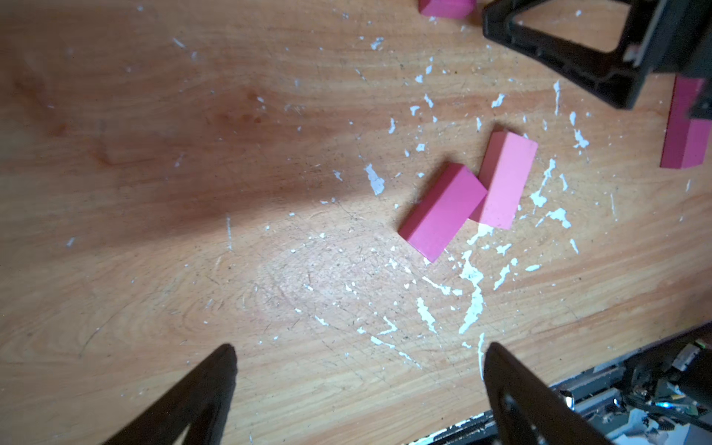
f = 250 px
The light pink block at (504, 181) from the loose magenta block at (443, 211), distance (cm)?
4.9
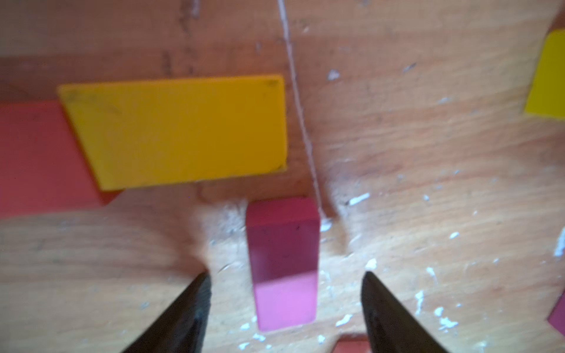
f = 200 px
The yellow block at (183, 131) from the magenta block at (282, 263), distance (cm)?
5.7
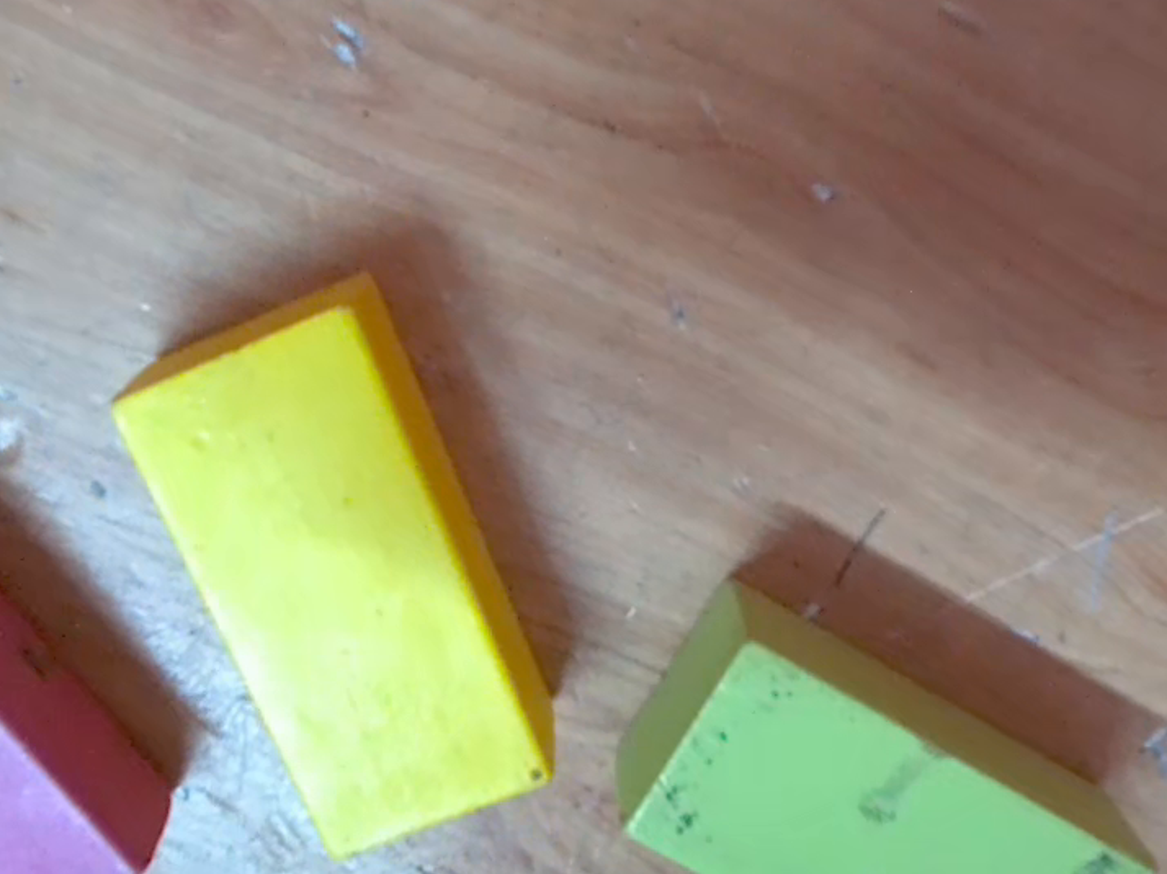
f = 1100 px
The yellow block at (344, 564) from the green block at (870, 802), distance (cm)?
6.9
